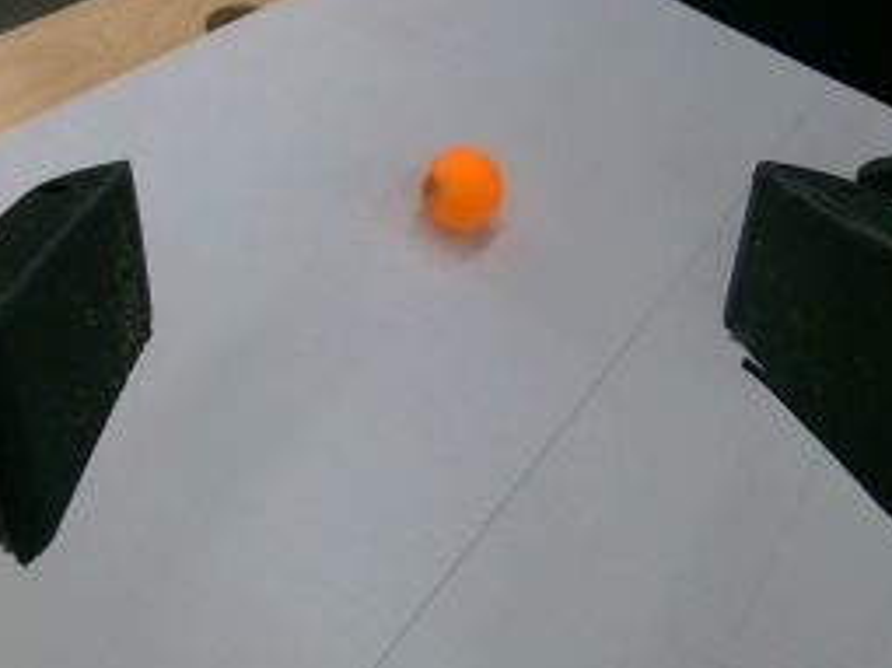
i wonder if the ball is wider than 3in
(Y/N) N
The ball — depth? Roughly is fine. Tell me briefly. The scene depth at the ball is 14in.
